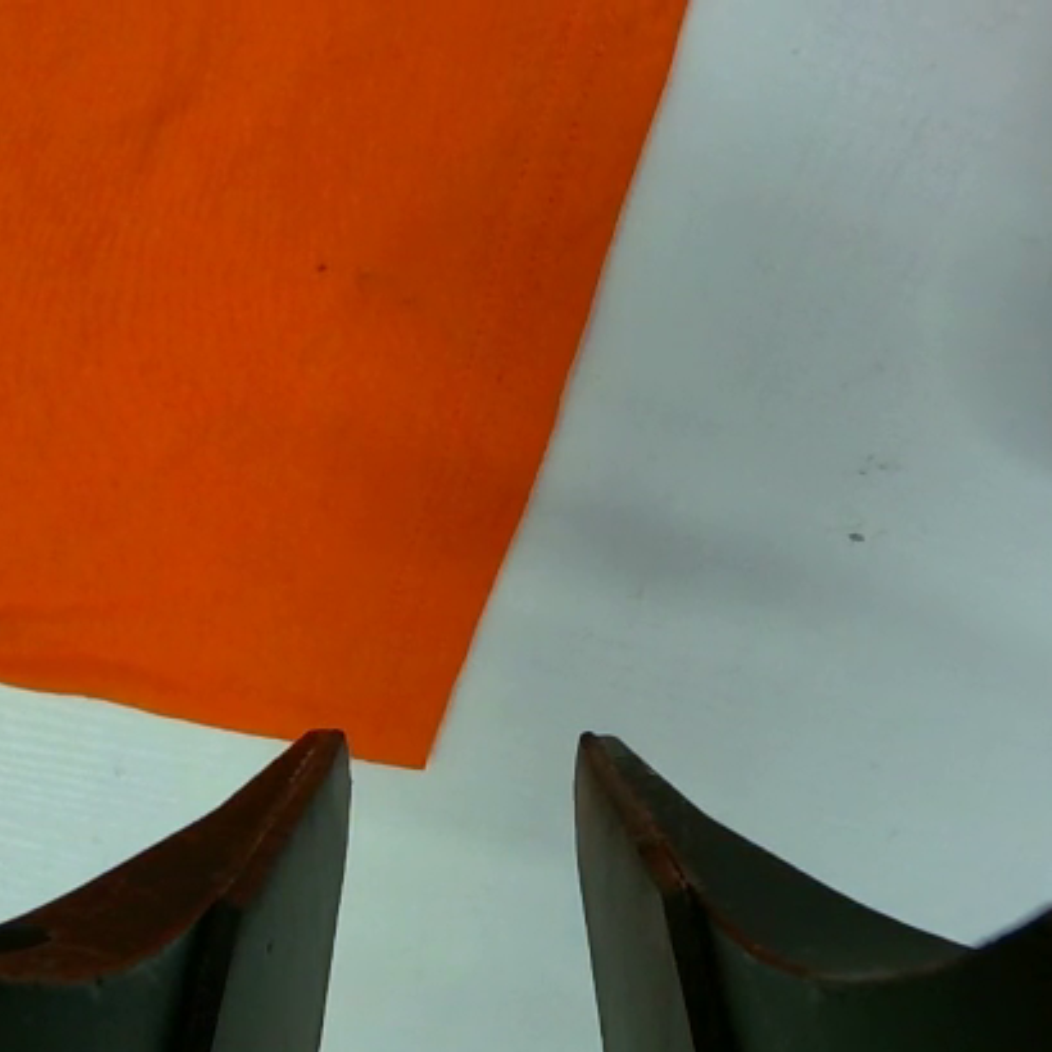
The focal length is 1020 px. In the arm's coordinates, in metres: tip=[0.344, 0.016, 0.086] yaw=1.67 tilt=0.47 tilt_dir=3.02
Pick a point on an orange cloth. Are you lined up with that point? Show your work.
Orange cloth: pixel (111, 347)
Where the gripper would land: (421, 558)
Offset right in the image ~ -0.062 m
Offset up in the image ~ 0.048 m
Image right, in the arm's axes = (cos(yaw), sin(yaw)) = (cos(1.67), sin(1.67)) = (-0.099, 0.995)
Image up, in the arm's axes = (-sin(yaw), cos(yaw)) = (-0.995, -0.099)
Move = offset right * image right + offset up * image up = -0.062 * (-0.099, 0.995) + 0.048 * (-0.995, -0.099) = (-0.042, -0.066) m
Target = tip + move = (0.344, 0.016) + (-0.042, -0.066) = (0.302, -0.050) m
Length of the move = sqrt((-0.042)**2 + (-0.066)**2) = 0.078 m
Lined up (within 0.02 m)? 0.078 >= 0.02, so no
